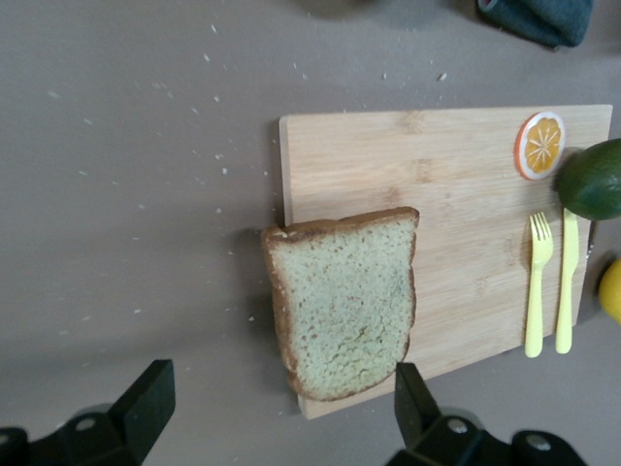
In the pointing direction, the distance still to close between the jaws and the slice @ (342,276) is 10.1 cm.
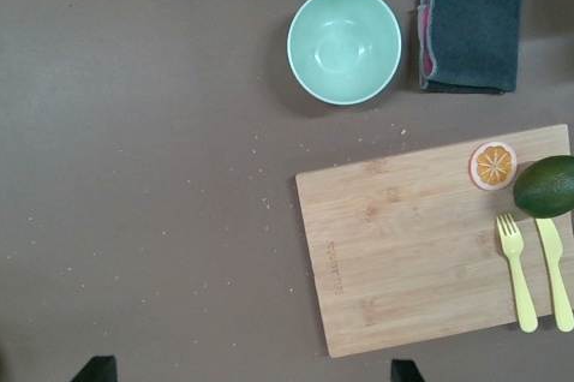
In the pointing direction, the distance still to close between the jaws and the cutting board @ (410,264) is 39.6 cm.
